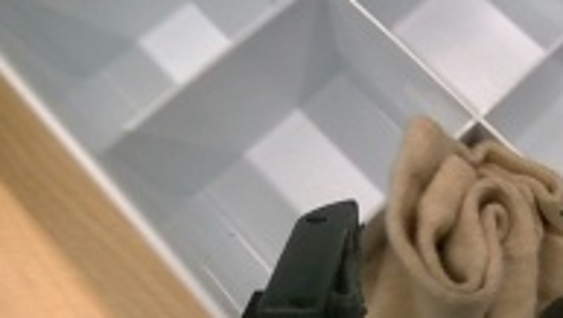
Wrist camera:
Input: I want the one farther from the camera, the surface at [278, 51] or the small beige rolled cloth at [468, 258]. Reply in plain English.
Output: I think the surface at [278, 51].
Input: Compare the depth of the surface at [199, 208] and the surface at [503, 296]; which is closer to the camera? Reply in plain English.
Output: The surface at [503, 296] is in front.
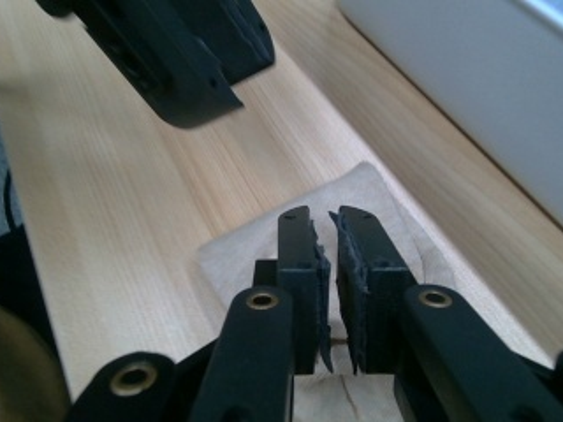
Input: I want the one farther from the camera, the surface at [0, 183] or the surface at [479, 305]. Reply in plain English.
Output: I think the surface at [0, 183].
Input: Compare the depth of the surface at [7, 67] and the cloth at [363, 187]; which is closer to the camera? Reply in plain English.
Output: The cloth at [363, 187] is in front.
